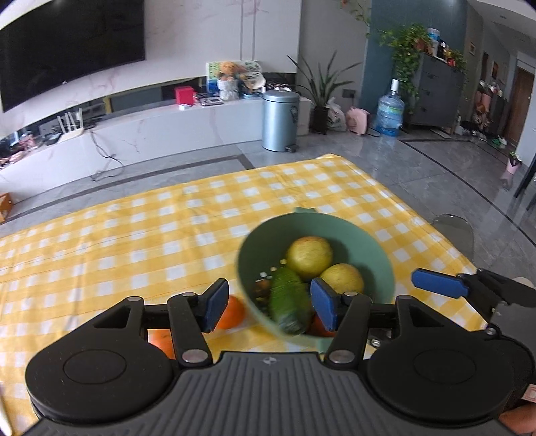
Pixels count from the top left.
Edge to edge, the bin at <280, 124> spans 23.0 centimeters.
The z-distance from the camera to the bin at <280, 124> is 157.7 centimeters.
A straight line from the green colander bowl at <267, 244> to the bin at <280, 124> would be 140.8 centimeters long.
